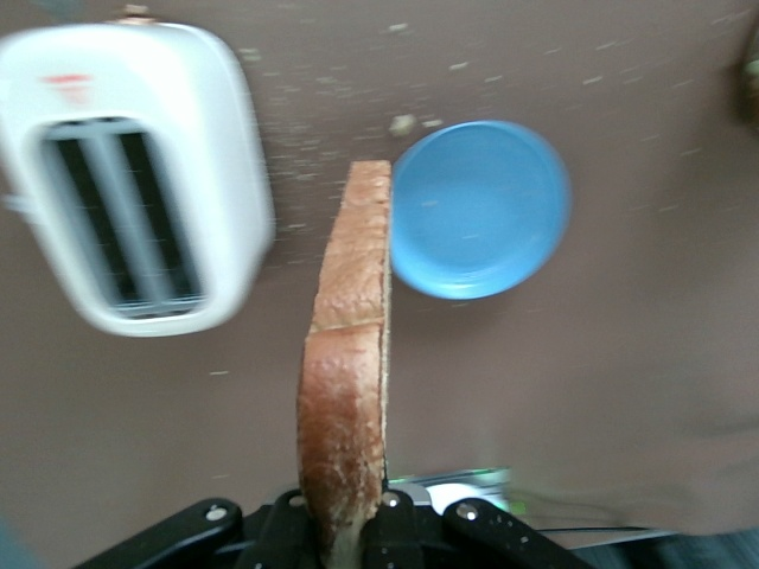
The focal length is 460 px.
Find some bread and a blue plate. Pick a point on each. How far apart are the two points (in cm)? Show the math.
Bread: pixel (344, 376), depth ≈ 9.5 cm
Blue plate: pixel (480, 189), depth ≈ 49.1 cm
Offset in the image plane ≈ 16.8 cm
Depth offset = 49.1 − 9.5 = 39.6 cm
Distance = √(offset in the image plane² + depth offset²) = √(16.8² + 39.6²) = 43.0 cm
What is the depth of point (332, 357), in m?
0.10
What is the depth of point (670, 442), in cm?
72.7
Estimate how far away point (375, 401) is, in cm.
9.6
